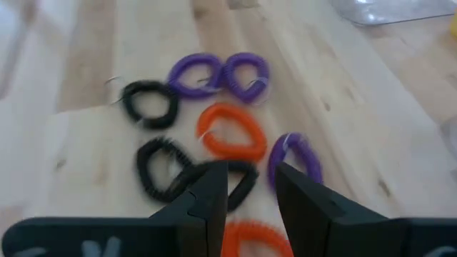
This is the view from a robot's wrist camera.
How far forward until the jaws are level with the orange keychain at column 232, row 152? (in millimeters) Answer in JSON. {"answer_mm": 54}
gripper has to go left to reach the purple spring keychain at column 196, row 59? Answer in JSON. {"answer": true}
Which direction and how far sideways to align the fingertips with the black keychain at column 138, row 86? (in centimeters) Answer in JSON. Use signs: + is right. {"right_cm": -8.7}
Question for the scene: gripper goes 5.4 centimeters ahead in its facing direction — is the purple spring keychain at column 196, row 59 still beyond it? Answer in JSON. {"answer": true}
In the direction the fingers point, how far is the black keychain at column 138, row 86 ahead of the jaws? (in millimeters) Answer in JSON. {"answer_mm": 101}
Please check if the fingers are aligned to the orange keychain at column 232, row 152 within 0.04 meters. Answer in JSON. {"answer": true}
